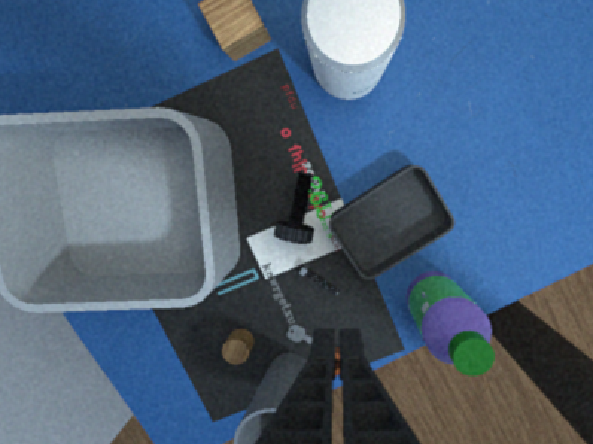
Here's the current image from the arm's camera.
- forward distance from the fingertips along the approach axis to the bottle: 0.153 m
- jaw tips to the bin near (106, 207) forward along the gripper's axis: 0.248 m
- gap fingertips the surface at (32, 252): 0.347 m
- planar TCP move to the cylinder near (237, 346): 0.101 m to the left; 0.121 m down
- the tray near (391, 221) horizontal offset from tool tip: 0.055 m to the right
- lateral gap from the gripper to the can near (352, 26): 0.009 m to the right
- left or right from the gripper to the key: left
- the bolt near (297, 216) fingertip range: 0.228 m
